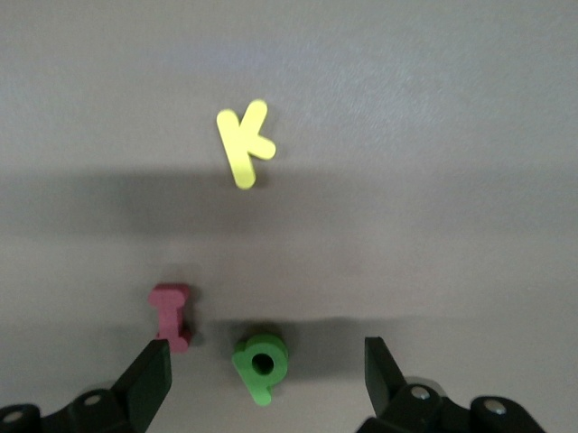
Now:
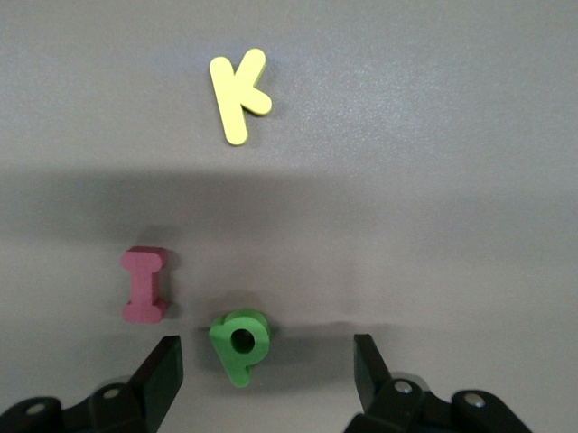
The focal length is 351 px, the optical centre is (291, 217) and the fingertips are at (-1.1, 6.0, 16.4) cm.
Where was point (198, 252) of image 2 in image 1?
[217, 283]
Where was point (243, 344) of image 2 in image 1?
[263, 366]
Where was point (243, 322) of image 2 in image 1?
[262, 347]
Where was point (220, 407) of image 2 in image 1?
[245, 422]
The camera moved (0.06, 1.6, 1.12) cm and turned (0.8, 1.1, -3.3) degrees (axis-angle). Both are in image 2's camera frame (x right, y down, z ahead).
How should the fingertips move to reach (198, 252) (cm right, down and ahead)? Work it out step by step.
Match in image 1: (217, 283)
Lens distortion: small
Corrected for the turn = (217, 283) rotated by (-0.8, -1.1, 3.3) degrees = (206, 284)
Parallax in y = 284 - 252 = 32 px
Pixels from centre = 284 - 217 = 67 px
Depth = (focal length * move down - pixels from centre * move ahead) / parallax = (351 * 1.6 - 67 * 1.12) / 32 = (561.6 - 75.04) / 32 = 486.56 / 32 = 15.2 cm
Right of the camera = (x - centre x) * depth / focal length = (198 - 291) * 15.2 / 351 = -4.0 cm
Down from the camera = (y - centre y) * depth / focal length = (252 - 217) * 15.2 / 351 = 1.5 cm
From the fingertips = (right, down, depth) - fingertips = (-4.0, 1.5, 15.2) - (-1.1, 6.0, 16.4) = (-2.9, -4.5, -1.2) cm
Would closing now pinch that exact spot? no
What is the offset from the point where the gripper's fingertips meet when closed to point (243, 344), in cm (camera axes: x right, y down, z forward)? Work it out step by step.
Match in image 1: (263, 366)
Lens distortion: small
Corrected for the turn = (263, 366) rotated by (-0.8, -1.1, 3.3) degrees = (247, 370)
Parallax in y = 370 - 344 = 26 px
Pixels from centre = 370 - 217 = 153 px
Depth = (focal length * move down - pixels from centre * move ahead) / parallax = (351 * 1.6 - 153 * 1.12) / 26 = (561.6 - 171.36) / 26 = 390.24 / 26 = 15.0 cm
Right of the camera = (x - centre x) * depth / focal length = (243 - 291) * 15.0 / 351 = -2.1 cm
Down from the camera = (y - centre y) * depth / focal length = (344 - 217) * 15.0 / 351 = 5.4 cm
From the fingertips = (right, down, depth) - fingertips = (-2.1, 5.4, 15.0) - (-1.1, 6.0, 16.4) = (-1.0, -0.6, -1.4) cm
Would closing now pinch that exact spot? yes
